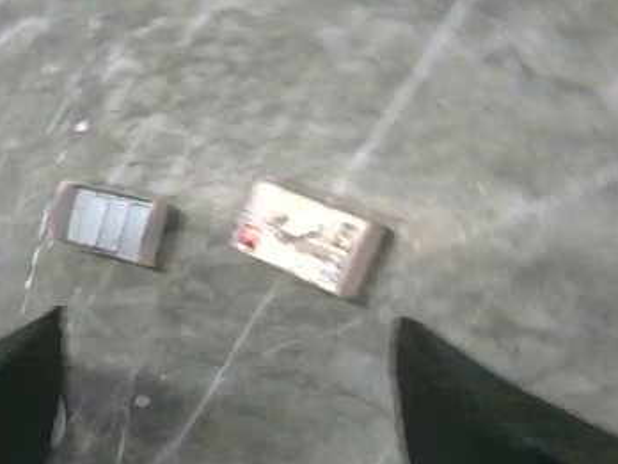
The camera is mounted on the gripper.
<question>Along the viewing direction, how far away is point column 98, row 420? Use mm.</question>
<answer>316 millimetres.</answer>
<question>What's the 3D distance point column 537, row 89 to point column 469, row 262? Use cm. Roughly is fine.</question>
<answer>7 centimetres.</answer>
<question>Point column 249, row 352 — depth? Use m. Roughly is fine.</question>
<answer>0.29 metres.</answer>
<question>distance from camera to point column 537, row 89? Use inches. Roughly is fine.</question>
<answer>11 inches.</answer>
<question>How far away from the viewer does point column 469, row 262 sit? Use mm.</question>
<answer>266 millimetres.</answer>
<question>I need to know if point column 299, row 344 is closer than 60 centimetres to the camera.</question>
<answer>Yes.</answer>
